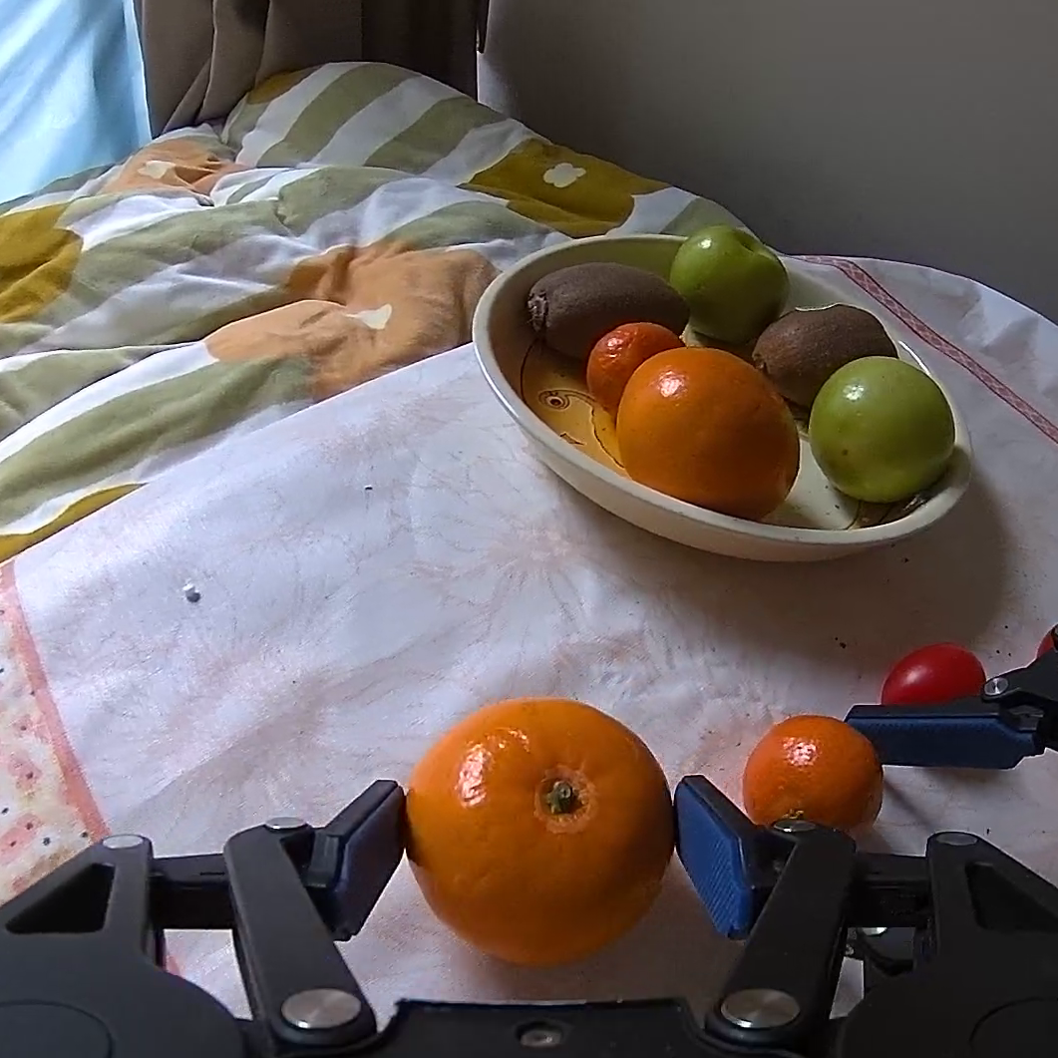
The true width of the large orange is 2 inches.
